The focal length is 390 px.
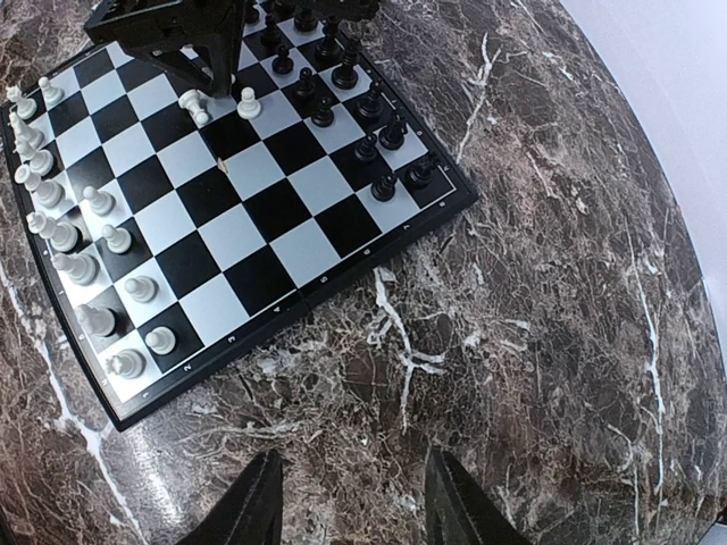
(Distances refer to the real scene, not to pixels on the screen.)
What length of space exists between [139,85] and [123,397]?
21.6 centimetres

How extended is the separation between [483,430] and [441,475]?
0.186m

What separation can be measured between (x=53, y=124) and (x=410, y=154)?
26.7 cm

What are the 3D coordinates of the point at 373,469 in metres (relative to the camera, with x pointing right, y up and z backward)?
(0.014, -0.126, -0.230)

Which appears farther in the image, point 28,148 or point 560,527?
point 560,527

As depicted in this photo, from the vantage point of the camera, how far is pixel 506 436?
0.249m

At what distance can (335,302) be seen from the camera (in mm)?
247

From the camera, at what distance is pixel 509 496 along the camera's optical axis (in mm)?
241

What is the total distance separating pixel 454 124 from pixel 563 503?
323 mm

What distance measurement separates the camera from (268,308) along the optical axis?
0.222 meters

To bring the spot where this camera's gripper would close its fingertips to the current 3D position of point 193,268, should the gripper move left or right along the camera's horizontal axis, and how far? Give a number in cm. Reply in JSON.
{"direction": "left", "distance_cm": 9.4}

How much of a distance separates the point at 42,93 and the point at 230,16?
0.626 ft

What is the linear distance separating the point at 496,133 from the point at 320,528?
0.327 metres

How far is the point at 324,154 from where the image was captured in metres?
0.247

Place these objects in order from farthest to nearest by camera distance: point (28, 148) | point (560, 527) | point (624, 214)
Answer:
point (624, 214)
point (560, 527)
point (28, 148)

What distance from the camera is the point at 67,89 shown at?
22.3cm

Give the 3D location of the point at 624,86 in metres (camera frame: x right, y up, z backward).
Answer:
(0.340, 0.233, -0.367)

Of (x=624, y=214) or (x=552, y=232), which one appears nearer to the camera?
(x=552, y=232)

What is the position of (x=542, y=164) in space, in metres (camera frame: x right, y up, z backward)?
(0.164, 0.094, -0.300)

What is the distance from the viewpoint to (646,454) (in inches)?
10.59

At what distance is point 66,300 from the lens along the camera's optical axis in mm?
199

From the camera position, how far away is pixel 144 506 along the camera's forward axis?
19.7cm

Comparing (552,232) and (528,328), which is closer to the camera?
(528,328)

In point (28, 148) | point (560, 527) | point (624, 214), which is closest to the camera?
point (28, 148)

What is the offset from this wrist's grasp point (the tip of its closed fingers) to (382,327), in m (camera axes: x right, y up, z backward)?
(0.019, 0.017, -0.155)

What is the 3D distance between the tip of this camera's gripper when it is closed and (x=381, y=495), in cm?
16.4

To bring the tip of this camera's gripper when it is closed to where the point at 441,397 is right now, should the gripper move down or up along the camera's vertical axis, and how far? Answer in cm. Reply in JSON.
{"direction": "down", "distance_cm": 3.1}
